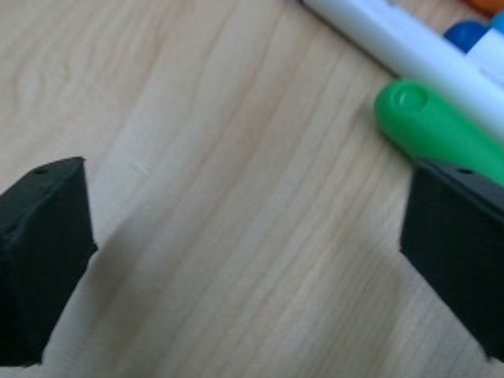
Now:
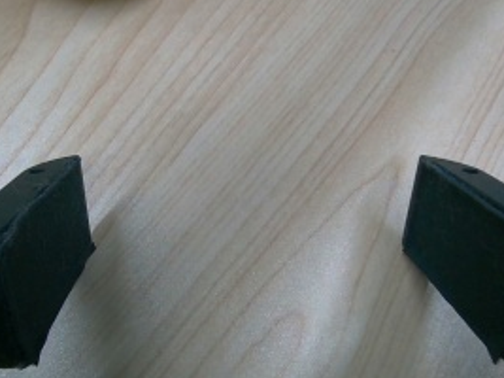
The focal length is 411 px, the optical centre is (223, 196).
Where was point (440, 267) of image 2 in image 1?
on the gripper
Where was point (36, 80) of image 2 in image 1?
out of view
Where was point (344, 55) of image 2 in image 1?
out of view
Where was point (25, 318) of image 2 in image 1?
on the gripper
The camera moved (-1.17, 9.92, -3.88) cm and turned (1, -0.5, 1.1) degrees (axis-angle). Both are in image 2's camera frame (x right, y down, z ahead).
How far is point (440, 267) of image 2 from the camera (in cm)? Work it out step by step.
In image 1: it moves with the camera, so can't triangulate
Depth: about 7.5 cm
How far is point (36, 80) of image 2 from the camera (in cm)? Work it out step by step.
In image 1: out of view, so can't triangulate
Depth: about 12.0 cm
